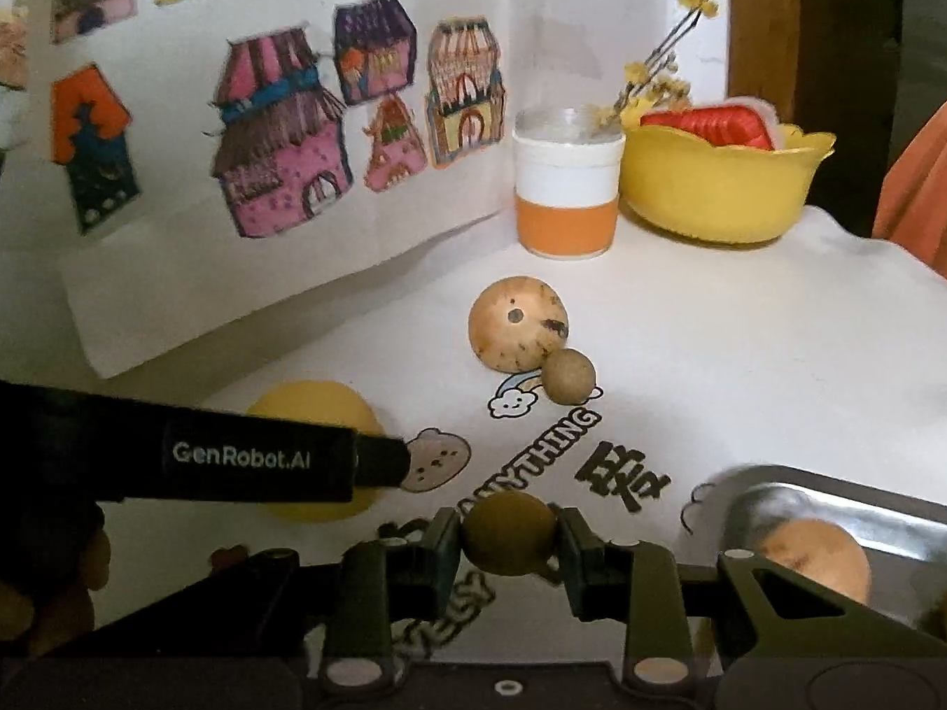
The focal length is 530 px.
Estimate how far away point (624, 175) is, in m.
0.405
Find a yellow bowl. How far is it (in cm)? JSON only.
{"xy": [733, 195], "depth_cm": 35.1}
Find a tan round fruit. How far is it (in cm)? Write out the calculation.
Pixel: (520, 322)
Edges: (472, 347), (561, 302)
Apparent size = √((561 − 472)² + (347 − 302)²) = 100 px
Real size ≈ 5.1 cm
Depth = focal length × real size / apparent size = 530 × 5.1 / 100 = 27.0 cm
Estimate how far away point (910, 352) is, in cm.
28.5
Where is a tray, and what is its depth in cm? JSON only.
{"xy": [920, 546], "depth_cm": 16.7}
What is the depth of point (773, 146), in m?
0.332
